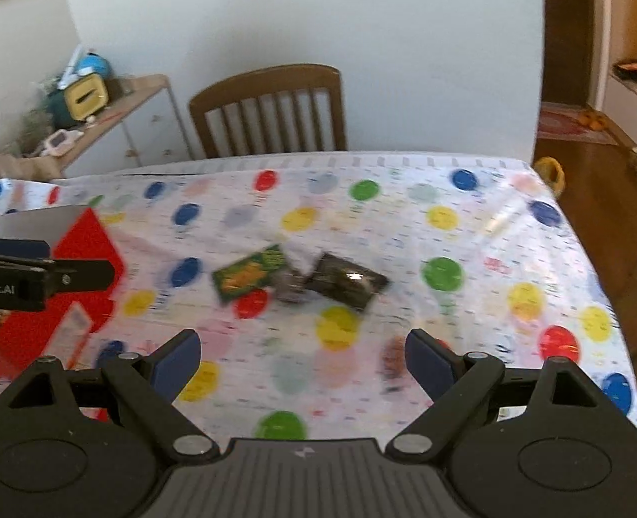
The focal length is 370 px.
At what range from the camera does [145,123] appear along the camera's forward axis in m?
1.070

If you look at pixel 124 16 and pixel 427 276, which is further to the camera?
pixel 124 16

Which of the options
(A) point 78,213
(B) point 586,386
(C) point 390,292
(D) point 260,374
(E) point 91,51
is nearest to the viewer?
(B) point 586,386

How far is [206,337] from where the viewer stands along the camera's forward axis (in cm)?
35.8

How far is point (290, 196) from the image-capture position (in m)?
0.518

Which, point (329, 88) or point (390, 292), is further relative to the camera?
point (329, 88)

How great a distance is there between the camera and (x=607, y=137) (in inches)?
75.91

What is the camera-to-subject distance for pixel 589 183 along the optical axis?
163.6cm

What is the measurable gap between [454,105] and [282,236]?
91.8 centimetres

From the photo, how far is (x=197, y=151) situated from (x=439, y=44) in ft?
3.132

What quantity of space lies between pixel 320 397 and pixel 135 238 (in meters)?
0.369

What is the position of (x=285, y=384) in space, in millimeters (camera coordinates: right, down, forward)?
(-28, 108, 309)

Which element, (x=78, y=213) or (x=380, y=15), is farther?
(x=380, y=15)

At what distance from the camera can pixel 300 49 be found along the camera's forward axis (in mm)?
1037

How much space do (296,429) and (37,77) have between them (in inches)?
52.69

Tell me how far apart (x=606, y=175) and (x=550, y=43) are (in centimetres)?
110.2

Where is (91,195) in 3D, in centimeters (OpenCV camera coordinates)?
(-44.8, -12.2, 63.4)

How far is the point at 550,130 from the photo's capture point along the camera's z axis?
2.048 meters

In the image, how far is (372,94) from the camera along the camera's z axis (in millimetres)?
1108

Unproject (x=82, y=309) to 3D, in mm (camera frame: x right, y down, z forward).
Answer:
(-272, 61, 368)

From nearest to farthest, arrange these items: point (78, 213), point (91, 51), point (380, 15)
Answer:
point (78, 213) < point (380, 15) < point (91, 51)

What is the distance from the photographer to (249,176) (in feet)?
1.886

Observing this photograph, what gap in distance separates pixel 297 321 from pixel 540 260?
273mm
